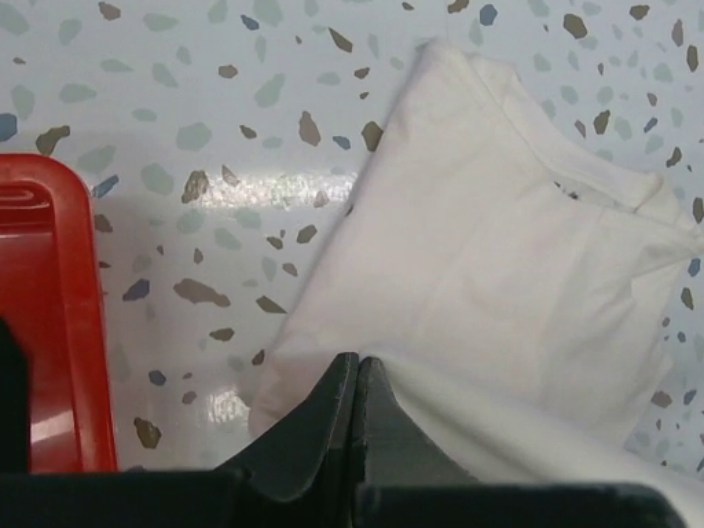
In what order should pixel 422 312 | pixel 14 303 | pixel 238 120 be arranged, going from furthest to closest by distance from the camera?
pixel 422 312 > pixel 238 120 > pixel 14 303

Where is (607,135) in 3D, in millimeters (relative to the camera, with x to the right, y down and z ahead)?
(187, -95, 382)

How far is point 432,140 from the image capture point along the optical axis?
34.5 centimetres

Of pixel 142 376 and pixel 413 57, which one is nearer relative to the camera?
pixel 142 376

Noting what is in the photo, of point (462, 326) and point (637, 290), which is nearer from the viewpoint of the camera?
point (462, 326)

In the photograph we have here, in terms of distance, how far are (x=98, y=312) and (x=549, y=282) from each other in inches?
10.96

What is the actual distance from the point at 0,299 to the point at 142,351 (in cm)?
7.1

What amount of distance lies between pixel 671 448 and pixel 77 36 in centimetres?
48.9

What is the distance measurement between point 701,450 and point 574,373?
14.9cm

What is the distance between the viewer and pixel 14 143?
0.930 feet

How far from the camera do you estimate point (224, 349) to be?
31.1 centimetres

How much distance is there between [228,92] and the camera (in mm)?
312

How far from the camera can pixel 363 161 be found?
33.3 cm

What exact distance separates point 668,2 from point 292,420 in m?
0.457

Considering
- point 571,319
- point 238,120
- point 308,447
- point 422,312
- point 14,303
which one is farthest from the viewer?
point 571,319

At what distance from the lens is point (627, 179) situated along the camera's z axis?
1.268 ft

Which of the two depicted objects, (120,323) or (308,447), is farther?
(120,323)

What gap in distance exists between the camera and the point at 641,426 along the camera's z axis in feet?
1.287

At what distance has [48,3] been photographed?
0.944 feet

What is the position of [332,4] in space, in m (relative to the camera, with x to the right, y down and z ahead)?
(-0.012, -0.156, 0.327)

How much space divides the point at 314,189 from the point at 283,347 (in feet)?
0.313

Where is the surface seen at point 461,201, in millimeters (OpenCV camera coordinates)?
(72, -41, 350)

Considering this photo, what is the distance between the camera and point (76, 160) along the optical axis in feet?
0.954
